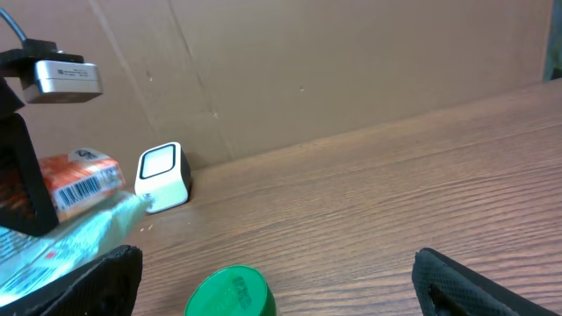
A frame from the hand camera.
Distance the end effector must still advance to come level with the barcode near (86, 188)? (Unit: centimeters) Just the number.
12.1

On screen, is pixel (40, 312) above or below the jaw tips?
below

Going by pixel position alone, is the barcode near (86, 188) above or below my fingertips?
above

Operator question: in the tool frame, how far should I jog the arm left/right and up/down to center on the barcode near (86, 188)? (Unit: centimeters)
left: 15.3 and down: 4.5

